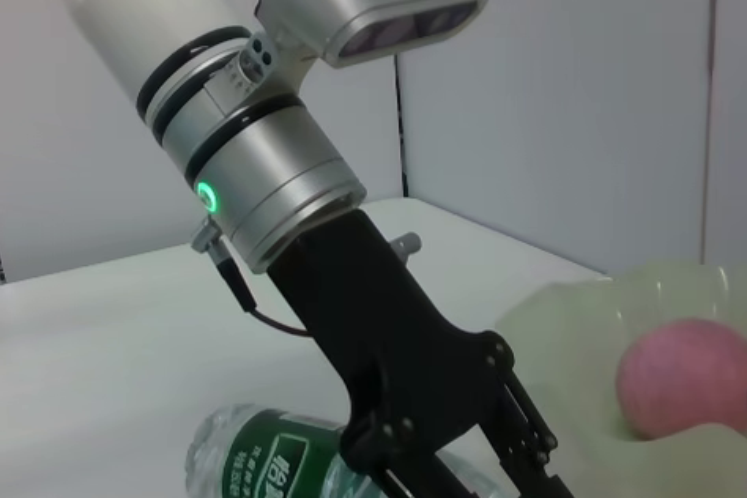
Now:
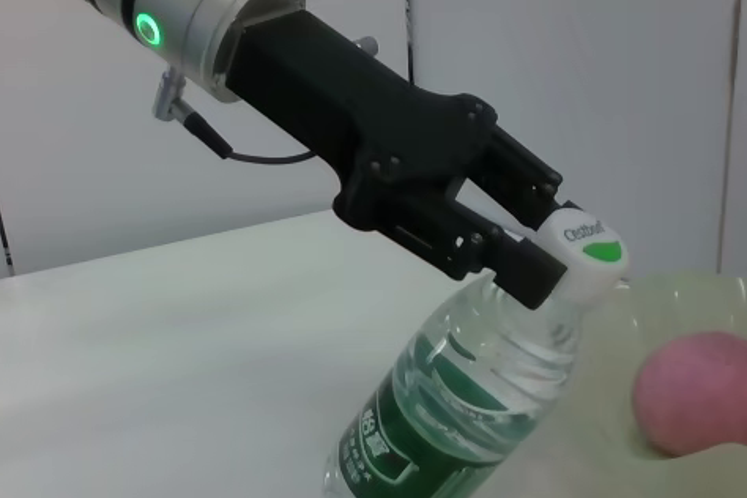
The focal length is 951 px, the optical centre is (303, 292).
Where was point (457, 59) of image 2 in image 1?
[442, 61]
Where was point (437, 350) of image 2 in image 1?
moved
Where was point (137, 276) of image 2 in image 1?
[128, 280]
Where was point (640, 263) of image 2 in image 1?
[621, 258]
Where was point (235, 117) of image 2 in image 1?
hidden
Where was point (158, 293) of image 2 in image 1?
[148, 297]
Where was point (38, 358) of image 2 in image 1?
[28, 361]
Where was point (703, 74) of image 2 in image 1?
[682, 68]
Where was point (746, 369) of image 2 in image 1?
[726, 353]
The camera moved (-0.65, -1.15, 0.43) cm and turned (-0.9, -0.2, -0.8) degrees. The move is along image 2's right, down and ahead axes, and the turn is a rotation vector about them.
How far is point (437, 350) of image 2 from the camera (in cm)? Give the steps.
In image 1: it moved, so can't triangulate
Depth by eye ≈ 37.1 cm
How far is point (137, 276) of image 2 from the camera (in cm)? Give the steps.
In image 1: (128, 280)
Lens distortion: small
Corrected for the turn = (128, 280) rotated by (0.9, 0.2, 0.8) degrees = (132, 263)
Parallax in y = 263 - 276 = -13 px
Pixels from centre = 263 - 292 = -29 px
Depth = (focal length × move down - pixels from centre × move ahead) / parallax = (951 × (-1.15) - (-29) × 0.43) / (-13) = (-1093.65 - (-12.47)) / (-13) = -1081.18 / (-13) = 83.2 cm
